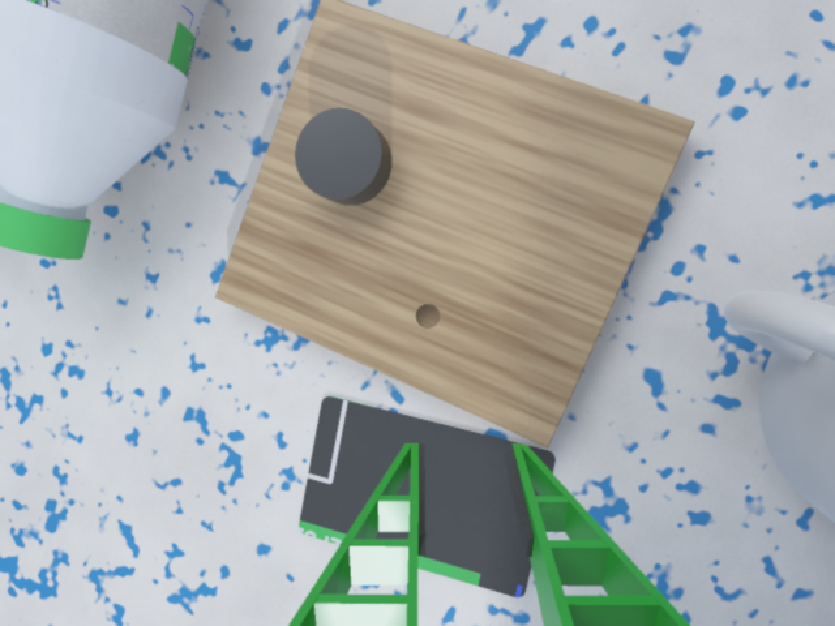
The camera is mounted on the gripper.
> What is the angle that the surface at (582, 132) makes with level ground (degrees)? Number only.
0
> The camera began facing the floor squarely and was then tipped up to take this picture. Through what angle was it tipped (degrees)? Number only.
11
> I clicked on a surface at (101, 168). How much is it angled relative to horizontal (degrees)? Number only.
85
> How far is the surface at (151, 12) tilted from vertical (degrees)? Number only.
18
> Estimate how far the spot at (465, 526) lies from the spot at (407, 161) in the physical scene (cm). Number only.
13
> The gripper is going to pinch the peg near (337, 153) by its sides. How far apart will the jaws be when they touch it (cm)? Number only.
3
